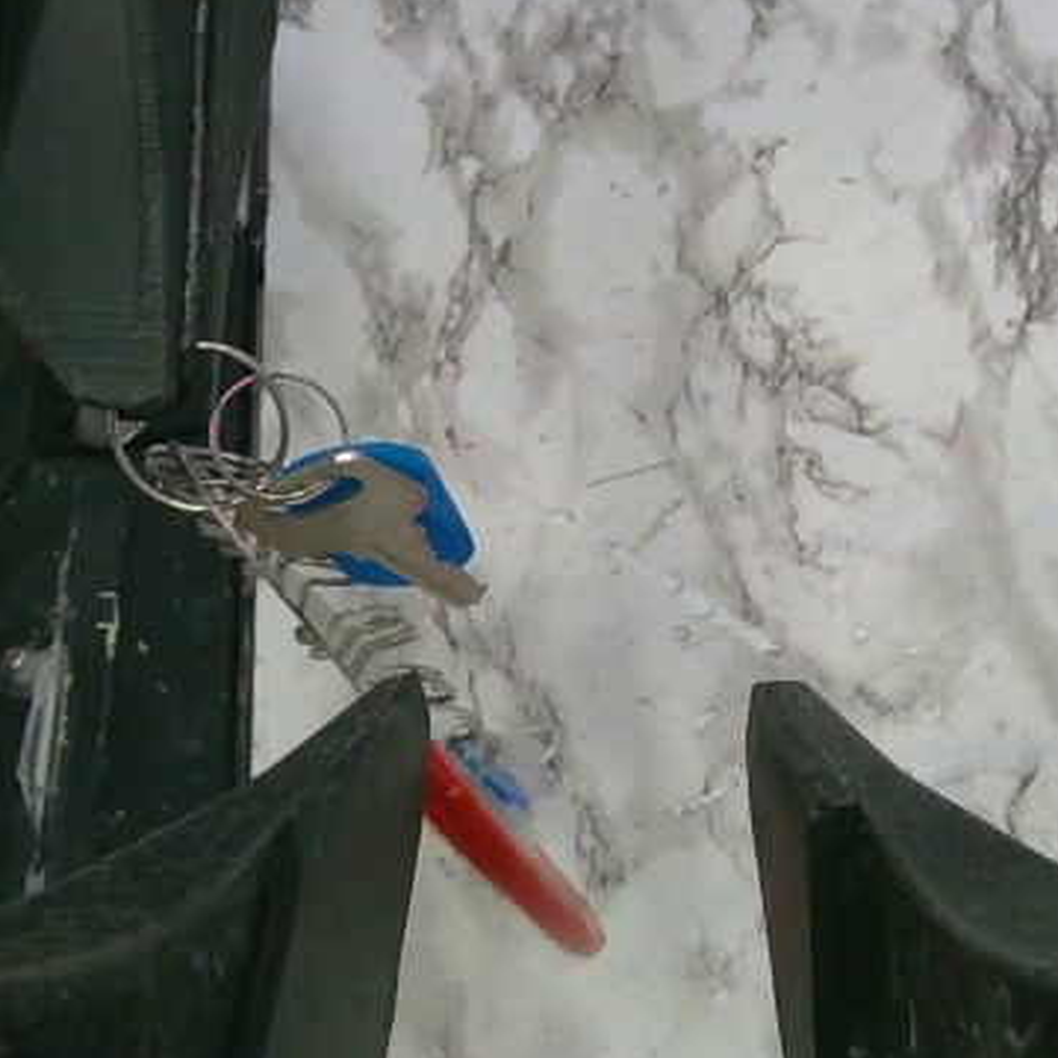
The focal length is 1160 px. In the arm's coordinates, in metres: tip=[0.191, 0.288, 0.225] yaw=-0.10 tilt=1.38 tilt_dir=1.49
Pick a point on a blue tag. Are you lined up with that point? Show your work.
Blue tag: at (446, 534)
Spot straight below the gripper: (692, 970)
Error right in the picture ≈ -0.021 m
Error up in the picture ≈ 0.029 m
Picture right, in the arm's axes = (cos(yaw), sin(yaw)) = (cos(-0.10), sin(-0.10)) = (0.995, -0.100)
Picture up, in the arm's axes = (-sin(yaw), cos(yaw)) = (0.100, 0.995)
Move = error right × picture right + error up × picture up = -0.021 × (0.995, -0.100) + 0.029 × (0.100, 0.995) = (-0.018, 0.031) m
New position = tip + move = (0.191, 0.288) + (-0.018, 0.031) = (0.173, 0.319) m
Length of the move = √((-0.018)² + 0.031²) = 0.036 m
Lined up (within 0.02 m)? 0.036 ≥ 0.02, so no
